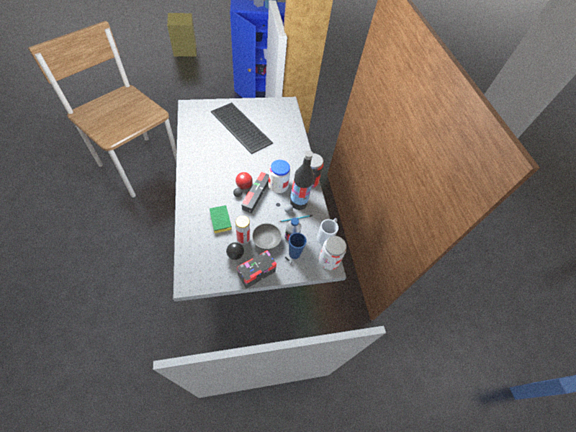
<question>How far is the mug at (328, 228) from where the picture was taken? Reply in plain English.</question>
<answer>The mug at (328, 228) appears at a camera distance of 1.3 meters.</answer>
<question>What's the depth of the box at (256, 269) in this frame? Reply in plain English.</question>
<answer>Judging by eye, the box at (256, 269) is 1.1 meters from the camera.</answer>
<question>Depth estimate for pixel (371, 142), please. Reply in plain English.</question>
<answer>Pixel (371, 142) is at a depth of 1.6 meters.</answer>
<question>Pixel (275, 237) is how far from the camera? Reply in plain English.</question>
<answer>The range from the camera to pixel (275, 237) is 1.3 meters.</answer>
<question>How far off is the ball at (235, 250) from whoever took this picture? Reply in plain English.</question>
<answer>The ball at (235, 250) appears at a camera distance of 1.2 meters.</answer>
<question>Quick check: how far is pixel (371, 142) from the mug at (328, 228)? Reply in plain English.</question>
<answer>distance from pixel (371, 142) to the mug at (328, 228) is roughly 0.6 meters</answer>
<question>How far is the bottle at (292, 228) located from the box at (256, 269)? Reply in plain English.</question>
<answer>In the real scene, the bottle at (292, 228) and the box at (256, 269) are separated by 0.2 meters, point to point.</answer>
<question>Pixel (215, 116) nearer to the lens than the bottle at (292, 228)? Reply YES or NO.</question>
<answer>NO.</answer>
